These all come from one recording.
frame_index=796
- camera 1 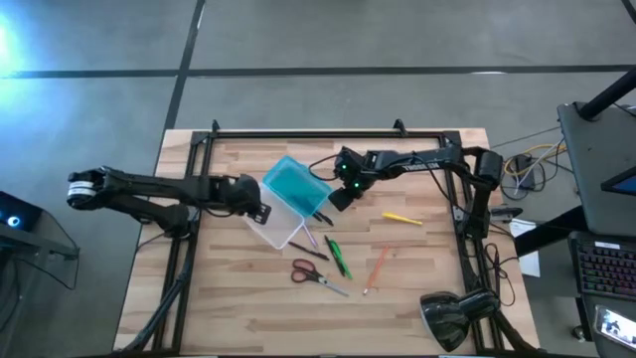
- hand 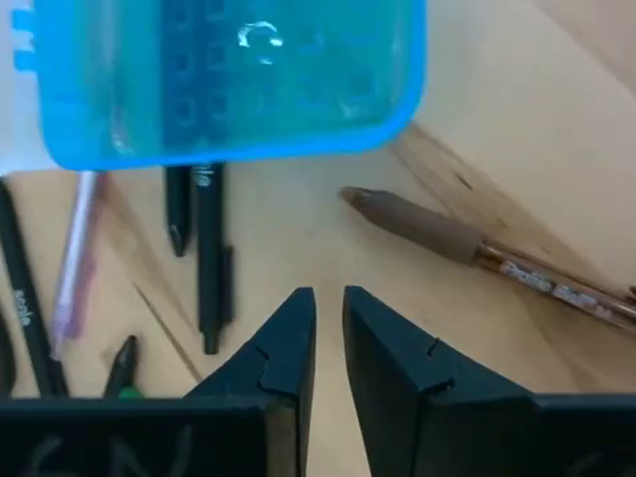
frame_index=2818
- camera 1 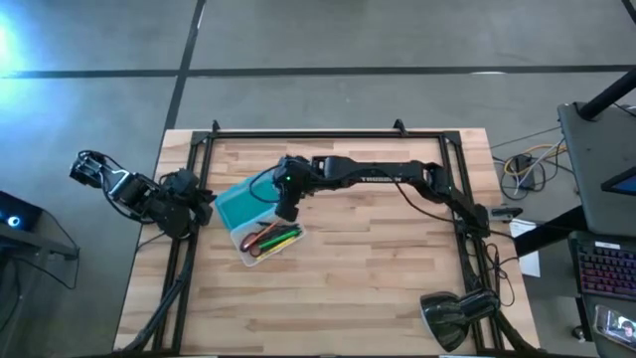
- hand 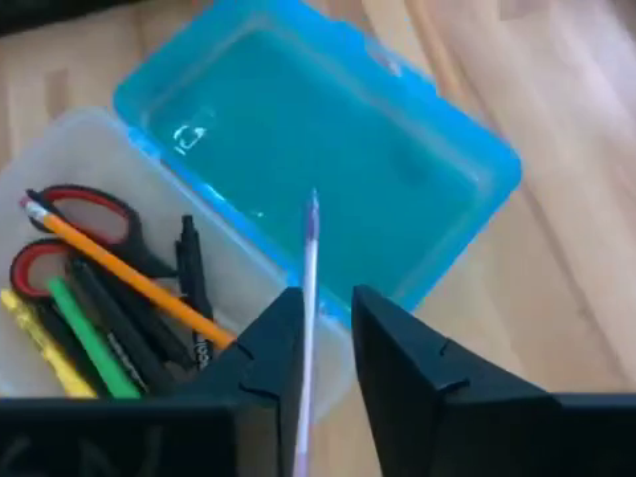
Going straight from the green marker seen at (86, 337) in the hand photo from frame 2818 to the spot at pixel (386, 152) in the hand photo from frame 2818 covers 21 cm.
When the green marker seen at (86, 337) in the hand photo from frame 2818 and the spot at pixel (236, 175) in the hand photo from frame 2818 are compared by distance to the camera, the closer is the green marker seen at (86, 337) in the hand photo from frame 2818.
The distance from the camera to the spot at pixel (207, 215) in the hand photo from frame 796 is 16 cm.
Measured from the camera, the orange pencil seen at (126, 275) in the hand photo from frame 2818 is 23 cm away.
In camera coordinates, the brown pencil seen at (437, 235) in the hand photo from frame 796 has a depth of 13 cm.
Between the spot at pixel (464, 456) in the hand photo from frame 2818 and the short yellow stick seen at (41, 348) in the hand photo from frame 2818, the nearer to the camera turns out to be the spot at pixel (464, 456) in the hand photo from frame 2818.
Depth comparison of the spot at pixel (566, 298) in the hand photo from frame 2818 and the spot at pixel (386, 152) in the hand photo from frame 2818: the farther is the spot at pixel (386, 152) in the hand photo from frame 2818.
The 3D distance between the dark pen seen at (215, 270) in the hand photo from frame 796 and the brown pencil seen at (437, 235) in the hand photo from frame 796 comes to 8 cm.
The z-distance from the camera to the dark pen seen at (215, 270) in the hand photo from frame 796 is 16 cm.
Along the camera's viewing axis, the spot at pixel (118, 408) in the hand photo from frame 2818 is 3 cm out.
